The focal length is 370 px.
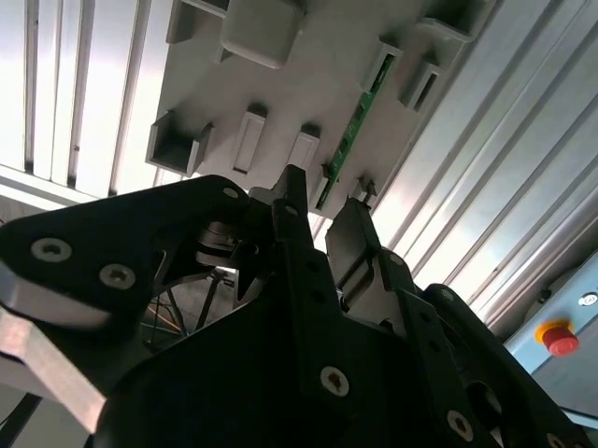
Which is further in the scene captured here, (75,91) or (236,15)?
(75,91)

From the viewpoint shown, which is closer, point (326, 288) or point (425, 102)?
point (326, 288)

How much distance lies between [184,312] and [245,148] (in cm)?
139.9

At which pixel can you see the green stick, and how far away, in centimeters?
[353,130], 29.2 centimeters

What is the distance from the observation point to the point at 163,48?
288 mm

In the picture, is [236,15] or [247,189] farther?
[247,189]

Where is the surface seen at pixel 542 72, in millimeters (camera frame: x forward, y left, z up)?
(287, -192, 117)

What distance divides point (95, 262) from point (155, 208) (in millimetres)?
24

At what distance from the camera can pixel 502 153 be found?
0.323 m

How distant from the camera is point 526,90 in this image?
0.295 meters

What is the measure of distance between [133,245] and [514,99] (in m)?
0.323

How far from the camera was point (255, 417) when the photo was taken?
6.2cm

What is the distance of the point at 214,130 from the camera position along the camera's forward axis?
1.032ft

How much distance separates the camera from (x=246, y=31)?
15.2cm

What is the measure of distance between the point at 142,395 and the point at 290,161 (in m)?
0.274

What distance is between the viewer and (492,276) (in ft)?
1.310

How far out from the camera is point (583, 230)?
360mm

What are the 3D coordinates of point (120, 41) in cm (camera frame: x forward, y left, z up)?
(28.7, 13.9, 14.1)
